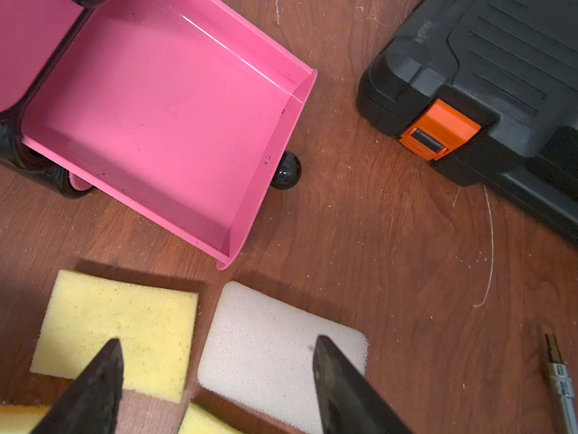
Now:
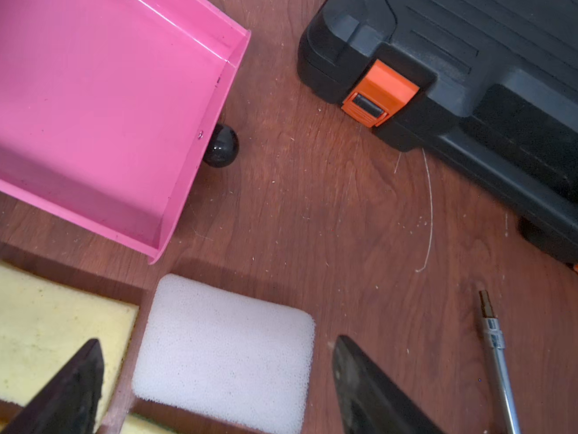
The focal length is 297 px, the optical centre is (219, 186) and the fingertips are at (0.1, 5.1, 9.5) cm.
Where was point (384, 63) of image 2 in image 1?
[446, 102]
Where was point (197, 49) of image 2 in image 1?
[266, 84]
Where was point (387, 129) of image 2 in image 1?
[446, 164]
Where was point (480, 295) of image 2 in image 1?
[546, 339]
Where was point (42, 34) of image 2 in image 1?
[144, 71]
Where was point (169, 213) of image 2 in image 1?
[237, 226]
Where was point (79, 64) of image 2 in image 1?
[170, 96]
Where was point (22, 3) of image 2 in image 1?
[129, 47]
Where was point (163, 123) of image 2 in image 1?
[234, 147]
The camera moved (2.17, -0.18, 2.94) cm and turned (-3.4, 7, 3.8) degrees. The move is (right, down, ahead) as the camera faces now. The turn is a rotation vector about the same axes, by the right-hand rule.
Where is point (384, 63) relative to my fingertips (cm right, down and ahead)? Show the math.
Match in image 1: (446, 102)
Lens distortion: small, but non-square pixels can throw off triangulation
Depth by eye ≈ 21.5 cm
Right of the camera ≈ 12.0 cm
Down from the camera ≈ -8.4 cm
From the fingertips = (right, down, depth) − fingertips = (12.0, -8.4, 21.5) − (0.1, 5.1, 9.5) = (11.9, -13.5, 12.0) cm
Between the fingers? no
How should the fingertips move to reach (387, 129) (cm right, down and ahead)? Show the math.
Match in image 1: (446, 164)
Lens distortion: small
With the camera's turn undone = (446, 164) rotated by (3.4, -7, -3.8) degrees = (392, 136)
Disparity in y = 136 − 129 = 7 px, too small to triangulate
Depth by eye ≈ 25.0 cm
Right of the camera ≈ 14.1 cm
Down from the camera ≈ -4.5 cm
From the fingertips = (right, down, depth) − fingertips = (14.1, -4.5, 25.0) − (0.1, 5.1, 9.5) = (14.0, -9.6, 15.5) cm
Between the fingers? no
